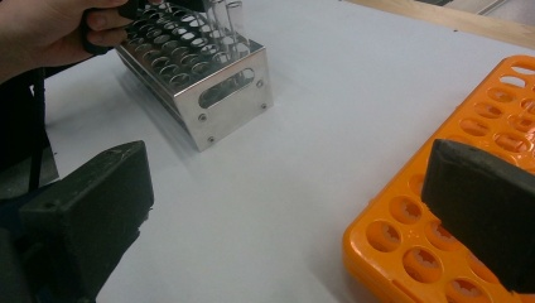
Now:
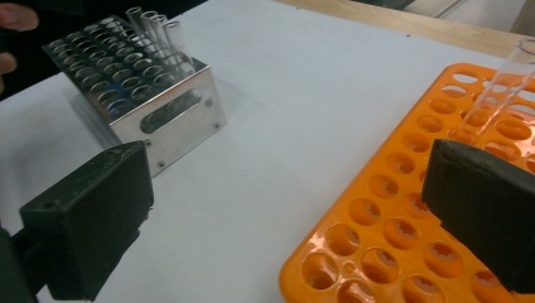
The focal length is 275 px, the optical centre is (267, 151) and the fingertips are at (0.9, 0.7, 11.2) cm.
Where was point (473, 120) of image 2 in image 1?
[533, 110]
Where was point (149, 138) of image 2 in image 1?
[204, 112]
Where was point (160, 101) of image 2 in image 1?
[218, 78]
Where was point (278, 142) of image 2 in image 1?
[324, 124]
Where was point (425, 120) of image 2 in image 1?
[483, 108]
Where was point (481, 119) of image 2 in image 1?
out of view
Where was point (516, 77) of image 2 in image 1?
out of view
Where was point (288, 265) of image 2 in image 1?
[351, 229]
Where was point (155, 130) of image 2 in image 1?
[210, 106]
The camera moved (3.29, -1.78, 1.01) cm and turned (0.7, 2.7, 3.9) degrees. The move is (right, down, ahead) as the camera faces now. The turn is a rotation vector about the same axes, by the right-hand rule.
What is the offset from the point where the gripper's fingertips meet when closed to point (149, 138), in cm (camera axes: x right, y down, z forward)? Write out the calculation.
Match in image 1: (204, 112)
Lens distortion: small
With the camera's turn undone = (204, 112) rotated by (-0.7, -2.7, -3.9) degrees = (188, 120)
Parallax in x = 188 − 149 = 39 px
Pixels from centre = 188 − 267 = -79 px
Depth = (focal length × move right − pixels from centre × move ahead) ÷ parallax = (275 × 3.29 − (-79) × 1.01) ÷ 39 = (904.75 − (-79.79)) ÷ 39 = 984.54 ÷ 39 = 25.2 cm
Right of the camera = (x − centre x) × depth ÷ focal length = (149 − 267) × 25.2 ÷ 275 = -10.8 cm
Down from the camera = (y − centre y) × depth ÷ focal length = (138 − 151) × 25.2 ÷ 275 = -1.2 cm
From the fingertips = (right, down, depth) − fingertips = (-10.8, -1.2, 25.2) − (0.9, 0.7, 11.2) = (-11.7, -1.9, 14.0) cm
Between the fingers? no
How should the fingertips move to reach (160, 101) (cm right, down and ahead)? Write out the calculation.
Match in image 1: (218, 78)
Lens distortion: small
With the camera's turn undone = (218, 78) rotated by (-0.7, -2.7, -3.9) degrees = (200, 85)
Parallax in x = 200 − 160 = 40 px
Pixels from centre = 200 − 267 = -67 px
Depth = (focal length × move right − pixels from centre × move ahead) ÷ parallax = (275 × 3.29 − (-67) × 1.01) ÷ 40 = (904.75 − (-67.67)) ÷ 40 = 972.42 ÷ 40 = 24.3 cm
Right of the camera = (x − centre x) × depth ÷ focal length = (160 − 267) × 24.3 ÷ 275 = -9.5 cm
Down from the camera = (y − centre y) × depth ÷ focal length = (101 − 151) × 24.3 ÷ 275 = -4.4 cm
From the fingertips = (right, down, depth) − fingertips = (-9.5, -4.4, 24.3) − (0.9, 0.7, 11.2) = (-10.4, -5.1, 13.1) cm
Between the fingers? no
